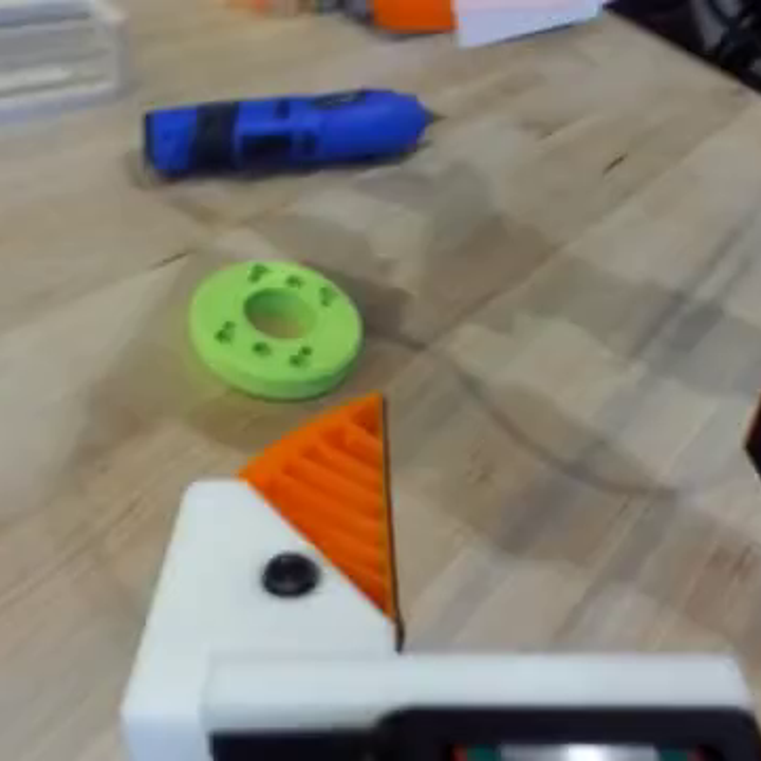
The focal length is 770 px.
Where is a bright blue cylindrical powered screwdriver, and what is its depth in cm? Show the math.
Location: (286, 130)
Opposite edges: (283, 98), (289, 169)
Apparent size = sqrt((289 - 283)^2 + (169 - 98)^2) = 71 px
Physical size: about 4.5 cm
Depth = focal length * physical size / apparent size = 770 * 4.5 / 71 = 48.8 cm
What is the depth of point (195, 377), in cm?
38.1
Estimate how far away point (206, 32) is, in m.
0.625
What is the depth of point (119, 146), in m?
0.492
